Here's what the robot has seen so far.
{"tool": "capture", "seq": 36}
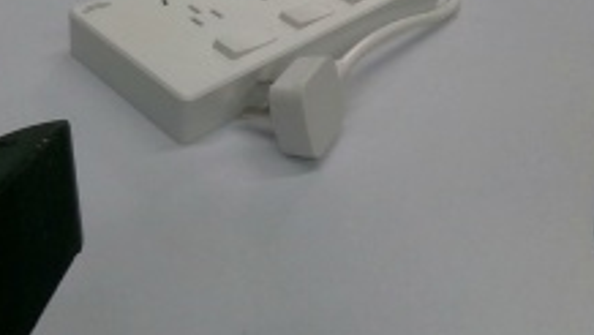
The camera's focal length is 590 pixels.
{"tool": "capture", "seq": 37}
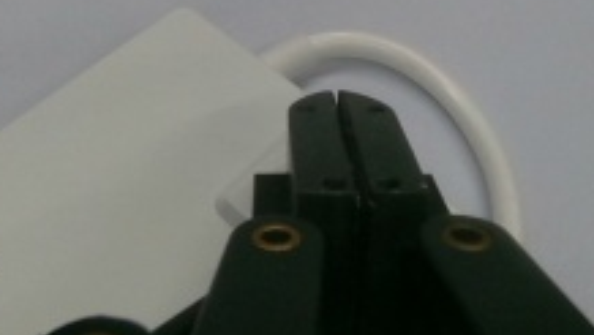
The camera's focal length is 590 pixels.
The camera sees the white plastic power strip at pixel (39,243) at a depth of eleven centimetres.
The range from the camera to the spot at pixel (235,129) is twelve centimetres.
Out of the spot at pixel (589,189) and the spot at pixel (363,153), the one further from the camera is the spot at pixel (589,189).
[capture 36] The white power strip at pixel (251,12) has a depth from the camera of twenty-nine centimetres.
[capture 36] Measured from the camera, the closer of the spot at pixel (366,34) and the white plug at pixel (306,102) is the white plug at pixel (306,102).
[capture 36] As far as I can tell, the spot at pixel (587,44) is thirty-eight centimetres from the camera.
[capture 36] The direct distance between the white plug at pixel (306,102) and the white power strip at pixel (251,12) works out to eight centimetres.
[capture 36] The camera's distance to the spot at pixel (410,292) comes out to twenty-two centimetres.
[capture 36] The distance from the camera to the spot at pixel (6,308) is eight centimetres.
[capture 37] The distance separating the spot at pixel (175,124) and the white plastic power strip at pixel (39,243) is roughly three centimetres.
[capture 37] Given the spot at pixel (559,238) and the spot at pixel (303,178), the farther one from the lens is the spot at pixel (559,238).
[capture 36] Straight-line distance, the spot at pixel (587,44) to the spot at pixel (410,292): twenty-five centimetres.
